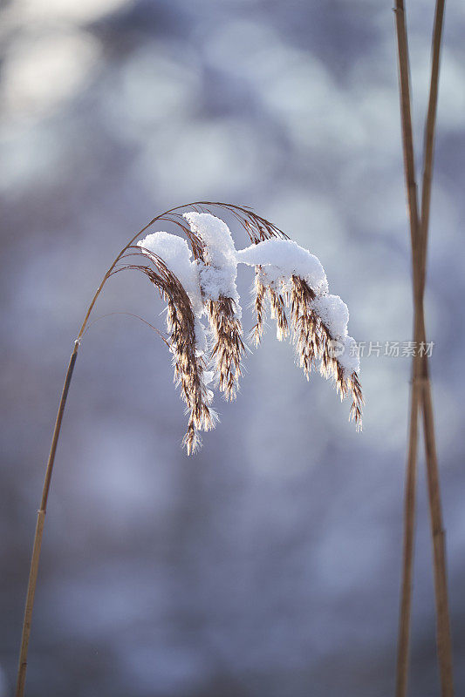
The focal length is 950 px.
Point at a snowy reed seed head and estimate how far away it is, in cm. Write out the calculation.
Position in the image: (222, 307)
Endpoints: (147, 235), (361, 397)
Apparent size = √((361 - 147)² + (397 - 235)²) = 268 px
True size ≈ 13.0 cm
Distance = focal length · true size / apparent size = 950 · 13.0 / 268 = 46.1 cm
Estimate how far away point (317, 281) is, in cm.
45.8
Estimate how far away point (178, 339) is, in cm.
45.7
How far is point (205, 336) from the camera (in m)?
0.459
